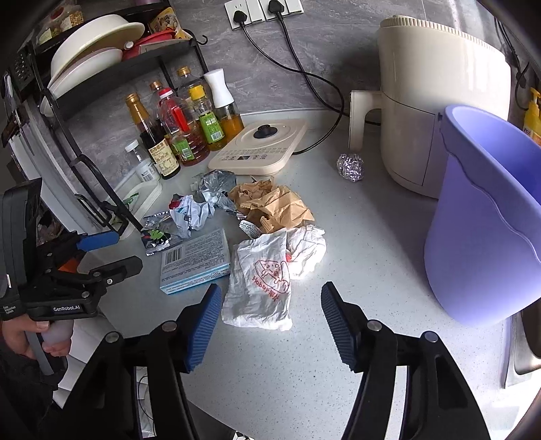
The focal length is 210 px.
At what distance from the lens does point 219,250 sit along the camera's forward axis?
251 mm

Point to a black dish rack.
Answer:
(96, 86)

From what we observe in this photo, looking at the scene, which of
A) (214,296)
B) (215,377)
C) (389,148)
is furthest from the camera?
(389,148)

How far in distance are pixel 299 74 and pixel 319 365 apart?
0.530m

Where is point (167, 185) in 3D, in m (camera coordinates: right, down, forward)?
(-0.252, -0.114, 0.459)

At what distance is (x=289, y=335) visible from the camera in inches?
7.39

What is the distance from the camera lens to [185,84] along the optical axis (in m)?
0.405

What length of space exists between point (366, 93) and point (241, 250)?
0.290m

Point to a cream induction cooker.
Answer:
[260,146]

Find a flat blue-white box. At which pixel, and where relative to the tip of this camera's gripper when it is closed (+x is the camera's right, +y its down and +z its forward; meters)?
[196,259], offset (-0.095, -0.001, 0.122)

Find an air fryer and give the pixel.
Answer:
(440, 97)

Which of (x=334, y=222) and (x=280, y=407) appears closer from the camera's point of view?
(x=280, y=407)

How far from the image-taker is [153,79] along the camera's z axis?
42.5 centimetres

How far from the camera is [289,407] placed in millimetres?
139

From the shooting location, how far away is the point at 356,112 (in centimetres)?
26.8

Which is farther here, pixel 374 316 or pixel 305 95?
pixel 305 95

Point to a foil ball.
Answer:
(350, 167)

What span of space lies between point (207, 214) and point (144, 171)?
12.09 inches

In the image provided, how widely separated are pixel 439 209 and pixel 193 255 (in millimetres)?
288

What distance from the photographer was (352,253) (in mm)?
229

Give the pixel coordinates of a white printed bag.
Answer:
[262, 281]

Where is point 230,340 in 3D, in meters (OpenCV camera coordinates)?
(-0.043, 0.116, 0.197)

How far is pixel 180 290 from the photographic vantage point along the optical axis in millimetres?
253
